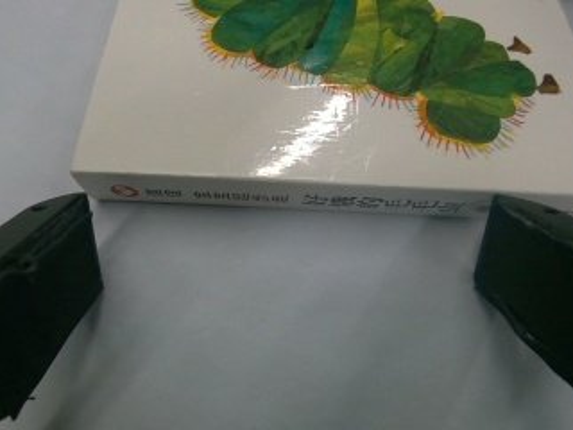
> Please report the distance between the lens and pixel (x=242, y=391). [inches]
The depth is 3.5 in.
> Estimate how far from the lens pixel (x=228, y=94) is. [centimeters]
Maybe 10.3 cm.
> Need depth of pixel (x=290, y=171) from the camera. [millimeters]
97 mm, roughly.
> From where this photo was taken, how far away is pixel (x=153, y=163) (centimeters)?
Its depth is about 9.5 cm.
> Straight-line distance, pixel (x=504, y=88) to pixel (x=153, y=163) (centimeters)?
Around 9.6 cm, point to point.
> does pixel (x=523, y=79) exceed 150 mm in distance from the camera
No
